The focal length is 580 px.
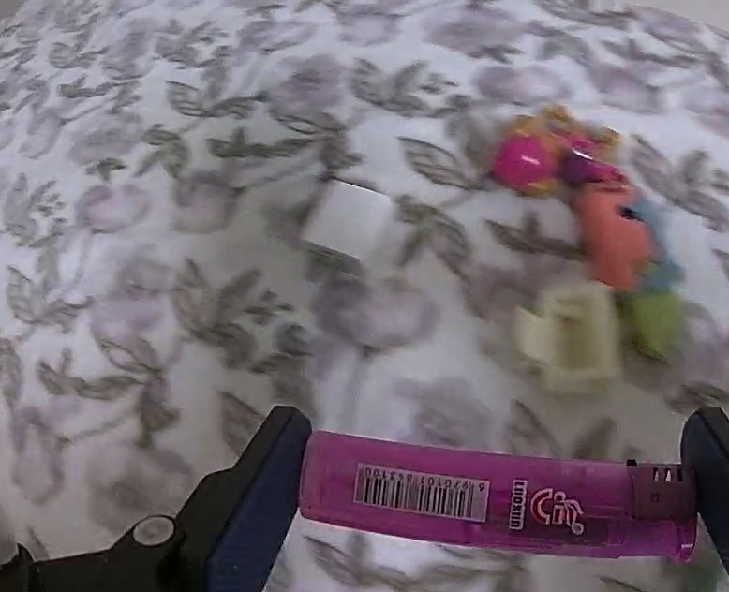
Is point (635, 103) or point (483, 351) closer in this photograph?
point (483, 351)

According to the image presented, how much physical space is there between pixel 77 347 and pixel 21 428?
6.7 centimetres

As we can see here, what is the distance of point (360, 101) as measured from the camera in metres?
0.392

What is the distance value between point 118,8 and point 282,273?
408 millimetres

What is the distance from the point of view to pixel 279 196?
36.3cm

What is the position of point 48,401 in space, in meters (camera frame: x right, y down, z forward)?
(-0.203, 0.067, 0.321)

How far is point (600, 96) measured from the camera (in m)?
0.362

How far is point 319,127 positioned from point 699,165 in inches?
10.17

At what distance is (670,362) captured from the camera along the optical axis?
0.272 metres

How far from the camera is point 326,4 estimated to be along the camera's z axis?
45.7 centimetres

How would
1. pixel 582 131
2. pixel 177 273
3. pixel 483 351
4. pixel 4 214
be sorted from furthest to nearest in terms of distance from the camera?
1. pixel 4 214
2. pixel 177 273
3. pixel 582 131
4. pixel 483 351

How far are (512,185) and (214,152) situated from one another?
0.685ft

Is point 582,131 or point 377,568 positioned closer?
point 377,568

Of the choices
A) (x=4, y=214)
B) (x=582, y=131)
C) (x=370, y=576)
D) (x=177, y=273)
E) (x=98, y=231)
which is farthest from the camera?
(x=4, y=214)

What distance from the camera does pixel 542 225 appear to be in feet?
1.057

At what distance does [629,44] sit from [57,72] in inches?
20.80

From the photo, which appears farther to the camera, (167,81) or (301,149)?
(167,81)

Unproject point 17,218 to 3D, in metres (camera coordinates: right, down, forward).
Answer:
(-0.283, -0.055, 0.399)

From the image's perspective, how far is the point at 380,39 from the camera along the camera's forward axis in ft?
1.384

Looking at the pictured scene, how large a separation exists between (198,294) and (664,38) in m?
0.397

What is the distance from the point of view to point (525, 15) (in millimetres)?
414

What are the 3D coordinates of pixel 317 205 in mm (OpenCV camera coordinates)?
(-30, -55, 354)

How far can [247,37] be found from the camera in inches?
17.77
